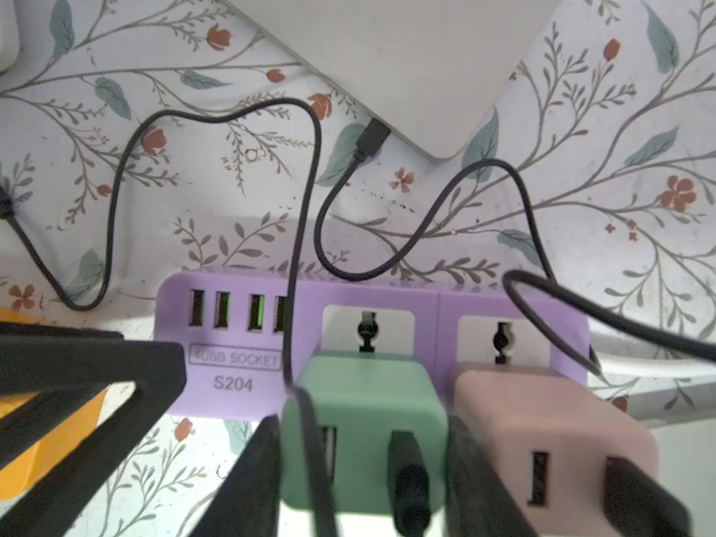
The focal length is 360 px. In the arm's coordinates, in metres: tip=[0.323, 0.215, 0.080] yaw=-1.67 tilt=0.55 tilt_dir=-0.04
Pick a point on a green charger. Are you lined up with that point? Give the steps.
Green charger: at (372, 392)
Where the gripper would land: (364, 440)
Offset right in the image ~ 0.003 m
Offset up in the image ~ 0.014 m
Image right, in the arm's axes = (cos(yaw), sin(yaw)) = (cos(-1.67), sin(-1.67)) = (-0.099, -0.995)
Image up, in the arm's axes = (-sin(yaw), cos(yaw)) = (0.995, -0.099)
Move = offset right * image right + offset up * image up = 0.003 * (-0.099, -0.995) + 0.014 * (0.995, -0.099) = (0.014, -0.004) m
Goal = tip + move = (0.323, 0.215) + (0.014, -0.004) = (0.337, 0.211) m
Length of the move = sqrt(0.014**2 + (-0.004)**2) = 0.015 m
Lined up (within 0.02 m)? 0.015 < 0.02, so yes
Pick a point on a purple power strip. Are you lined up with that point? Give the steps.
Purple power strip: at (233, 354)
Where the gripper would land: (364, 440)
Offset right in the image ~ -0.049 m
Offset up in the image ~ 0.013 m
Image right, in the arm's axes = (cos(yaw), sin(yaw)) = (cos(-1.67), sin(-1.67)) = (-0.099, -0.995)
Image up, in the arm's axes = (-sin(yaw), cos(yaw)) = (0.995, -0.099)
Move = offset right * image right + offset up * image up = -0.049 * (-0.099, -0.995) + 0.013 * (0.995, -0.099) = (0.018, 0.047) m
Goal = tip + move = (0.323, 0.215) + (0.018, 0.047) = (0.341, 0.262) m
Length of the move = sqrt(0.018**2 + 0.047**2) = 0.050 m
Lined up (within 0.02 m)? 0.050 >= 0.02, so no
